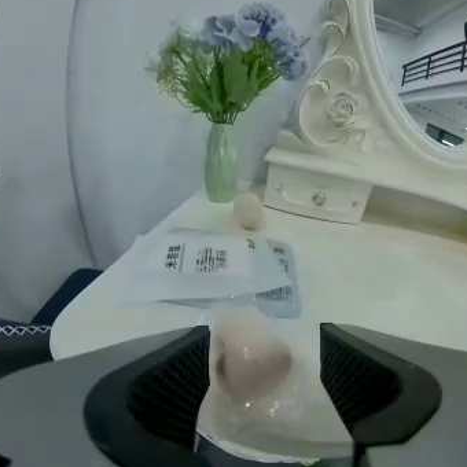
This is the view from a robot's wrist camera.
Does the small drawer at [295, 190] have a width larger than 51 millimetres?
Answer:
Yes
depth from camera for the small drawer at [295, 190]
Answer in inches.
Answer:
Approx. 12.5 inches
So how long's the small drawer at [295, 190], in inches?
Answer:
Approx. 6.4 inches
